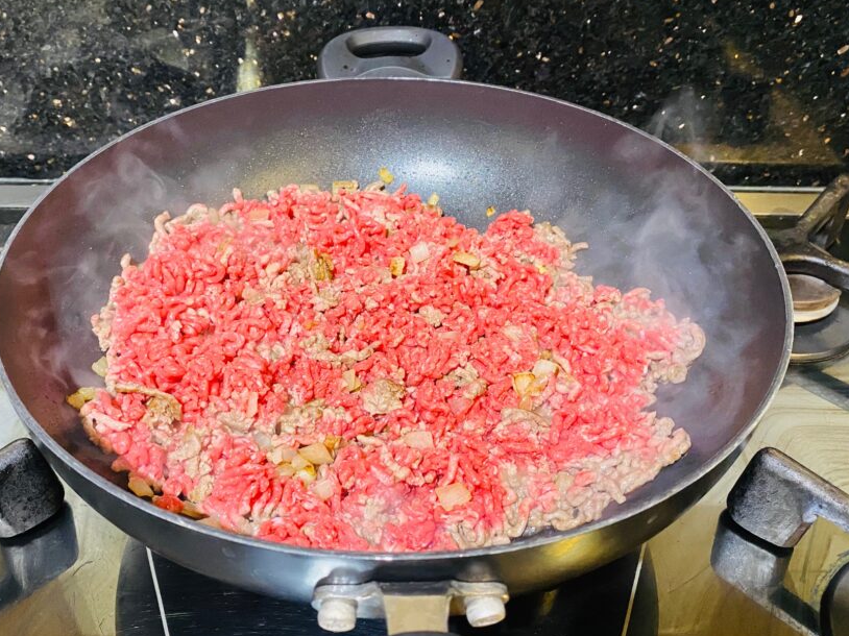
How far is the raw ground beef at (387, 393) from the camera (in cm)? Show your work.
Opposite edges: (92, 333), (690, 440)
Actual size: about 24.4 cm
Size in the image = sqrt((690 - 92)^2 + (440 - 333)^2) = 607 px
Focal length: about 850 px
Distance from the camera = focal length * actual size / size in the image = 850 * 24.4 / 607 = 34.2 cm
